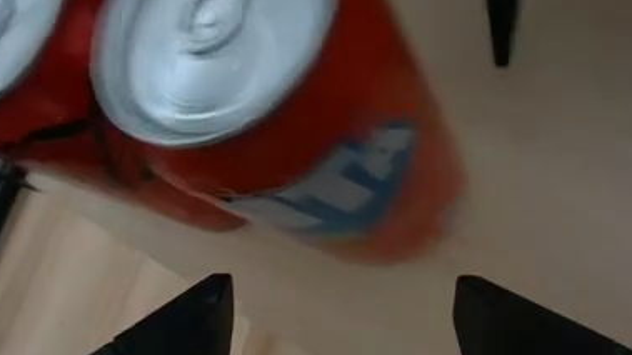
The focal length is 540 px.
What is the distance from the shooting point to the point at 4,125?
0.13m

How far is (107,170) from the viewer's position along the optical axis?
0.16 m

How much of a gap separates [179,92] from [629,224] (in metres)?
0.15

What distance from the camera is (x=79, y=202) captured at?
0.27 metres

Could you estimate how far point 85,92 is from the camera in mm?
133

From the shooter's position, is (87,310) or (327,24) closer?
(327,24)

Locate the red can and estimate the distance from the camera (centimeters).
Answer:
(264, 70), 9.9 centimeters

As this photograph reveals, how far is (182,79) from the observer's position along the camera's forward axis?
0.11 m

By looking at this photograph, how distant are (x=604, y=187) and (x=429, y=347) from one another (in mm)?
79

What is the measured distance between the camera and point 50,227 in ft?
1.55

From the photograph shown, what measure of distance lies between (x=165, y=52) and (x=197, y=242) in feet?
0.46

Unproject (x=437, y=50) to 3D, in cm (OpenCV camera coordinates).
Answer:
(4.8, -5.0, 21.8)

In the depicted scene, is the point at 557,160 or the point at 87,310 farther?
the point at 87,310

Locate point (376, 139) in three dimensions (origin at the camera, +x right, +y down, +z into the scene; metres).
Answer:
(0.012, -0.008, 0.114)

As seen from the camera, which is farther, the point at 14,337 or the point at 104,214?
the point at 14,337

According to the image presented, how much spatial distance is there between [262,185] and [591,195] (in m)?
0.12

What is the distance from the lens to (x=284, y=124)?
100 millimetres

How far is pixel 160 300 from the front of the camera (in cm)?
40.5
